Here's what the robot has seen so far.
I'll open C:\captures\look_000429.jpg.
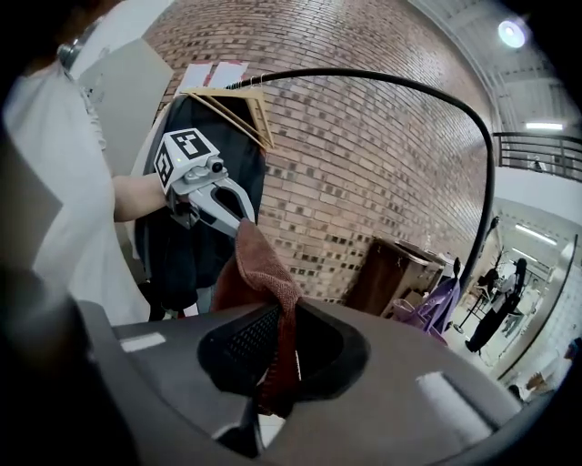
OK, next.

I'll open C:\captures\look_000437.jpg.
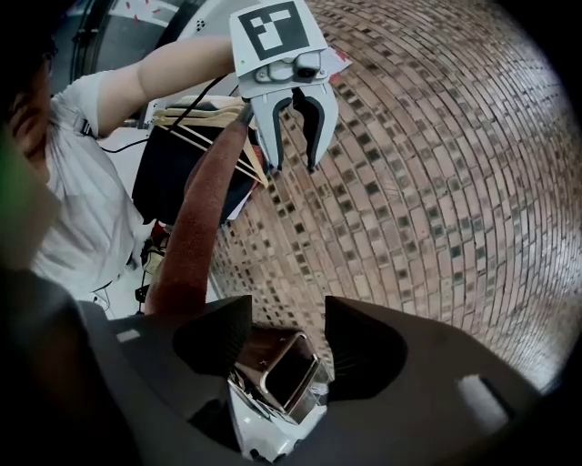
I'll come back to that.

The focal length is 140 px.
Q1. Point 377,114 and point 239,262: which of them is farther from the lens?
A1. Point 239,262.

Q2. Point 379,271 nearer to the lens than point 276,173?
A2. Yes.

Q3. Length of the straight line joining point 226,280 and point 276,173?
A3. 107.2 cm.

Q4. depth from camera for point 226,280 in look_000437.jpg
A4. 119.2 cm.

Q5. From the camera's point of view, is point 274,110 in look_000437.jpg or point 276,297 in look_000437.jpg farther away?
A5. Point 276,297 in look_000437.jpg.

